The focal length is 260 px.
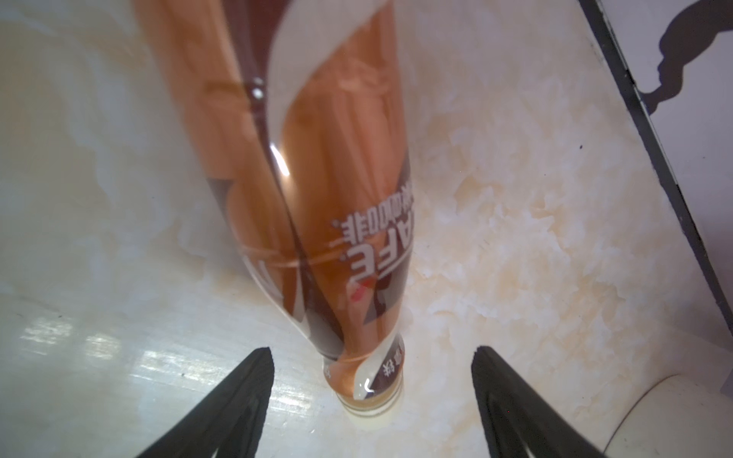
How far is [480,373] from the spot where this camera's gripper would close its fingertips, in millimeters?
40

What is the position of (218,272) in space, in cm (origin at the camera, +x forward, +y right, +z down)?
(11.0, -6.6, 2.2)

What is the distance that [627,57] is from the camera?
0.187 m

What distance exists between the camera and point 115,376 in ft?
0.343

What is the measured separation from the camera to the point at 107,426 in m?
0.107

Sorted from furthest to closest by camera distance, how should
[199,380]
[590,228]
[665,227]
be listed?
1. [665,227]
2. [590,228]
3. [199,380]

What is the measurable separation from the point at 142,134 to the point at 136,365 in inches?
3.45

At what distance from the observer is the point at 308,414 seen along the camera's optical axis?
5.56 inches

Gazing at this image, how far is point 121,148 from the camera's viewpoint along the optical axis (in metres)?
0.091

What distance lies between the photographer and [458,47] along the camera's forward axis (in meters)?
0.129

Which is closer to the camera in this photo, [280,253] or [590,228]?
[280,253]

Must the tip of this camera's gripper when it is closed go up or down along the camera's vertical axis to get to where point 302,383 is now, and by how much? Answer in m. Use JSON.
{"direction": "down", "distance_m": 0.031}

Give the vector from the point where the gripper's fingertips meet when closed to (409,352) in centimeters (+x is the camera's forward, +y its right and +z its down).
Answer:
(6.5, 2.5, 2.7)

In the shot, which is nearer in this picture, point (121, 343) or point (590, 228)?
point (121, 343)

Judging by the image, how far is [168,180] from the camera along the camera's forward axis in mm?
98

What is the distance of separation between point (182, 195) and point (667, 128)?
0.353 meters

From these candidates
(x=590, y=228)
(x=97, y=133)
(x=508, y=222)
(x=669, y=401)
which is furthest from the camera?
(x=669, y=401)

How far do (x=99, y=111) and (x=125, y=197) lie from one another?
0.091ft

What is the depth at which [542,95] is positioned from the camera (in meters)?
0.155

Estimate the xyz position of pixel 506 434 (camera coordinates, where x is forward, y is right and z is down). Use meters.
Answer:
(0.079, 0.042, 0.062)

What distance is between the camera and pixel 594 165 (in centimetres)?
18.7

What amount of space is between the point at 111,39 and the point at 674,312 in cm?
50.0

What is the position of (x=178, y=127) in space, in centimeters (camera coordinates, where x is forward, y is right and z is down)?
(9.5, -7.2, -3.2)

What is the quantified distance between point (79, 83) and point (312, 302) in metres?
0.102

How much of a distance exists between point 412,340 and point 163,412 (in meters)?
0.126

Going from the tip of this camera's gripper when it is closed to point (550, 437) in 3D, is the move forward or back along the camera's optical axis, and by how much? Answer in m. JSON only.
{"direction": "back", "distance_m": 0.036}

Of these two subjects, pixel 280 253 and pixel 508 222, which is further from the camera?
pixel 508 222
